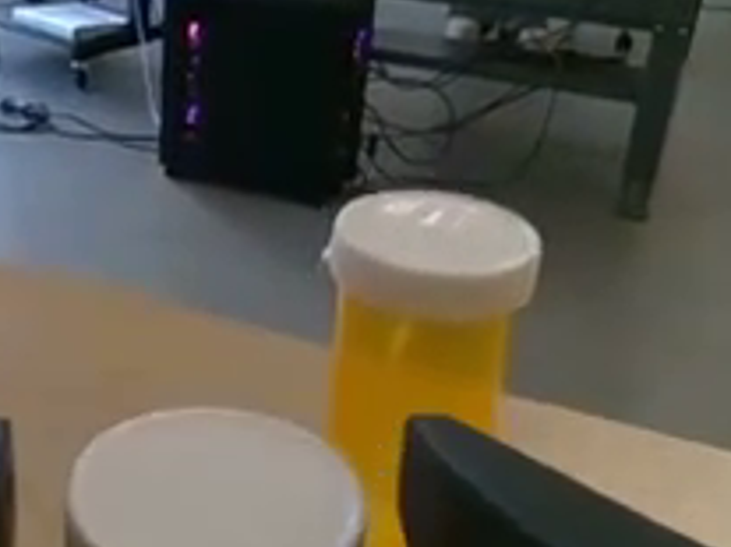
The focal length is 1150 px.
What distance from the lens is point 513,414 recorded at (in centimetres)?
23.2

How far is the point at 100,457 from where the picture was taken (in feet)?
0.333

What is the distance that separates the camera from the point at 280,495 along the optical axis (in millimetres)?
101

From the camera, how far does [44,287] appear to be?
0.257 m

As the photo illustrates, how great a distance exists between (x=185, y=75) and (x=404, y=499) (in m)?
2.747

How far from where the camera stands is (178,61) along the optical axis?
275.9 cm

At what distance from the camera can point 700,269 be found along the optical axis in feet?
8.948

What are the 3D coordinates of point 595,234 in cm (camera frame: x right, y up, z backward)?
(51.3, 9.2, -284.3)

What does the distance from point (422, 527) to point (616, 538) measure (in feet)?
0.077

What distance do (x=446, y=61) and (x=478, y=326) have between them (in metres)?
2.930

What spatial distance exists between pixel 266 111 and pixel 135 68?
95.5 cm

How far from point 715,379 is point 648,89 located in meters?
0.874

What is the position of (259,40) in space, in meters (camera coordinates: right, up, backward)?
(-0.255, 0.548, -2.696)

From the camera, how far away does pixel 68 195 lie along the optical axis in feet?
8.904

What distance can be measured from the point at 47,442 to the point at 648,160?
2.855 m

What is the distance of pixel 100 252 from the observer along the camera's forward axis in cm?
246.5

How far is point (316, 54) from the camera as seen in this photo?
2.683 m

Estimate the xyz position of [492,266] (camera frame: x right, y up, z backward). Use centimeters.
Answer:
(1.5, 0.1, -14.8)
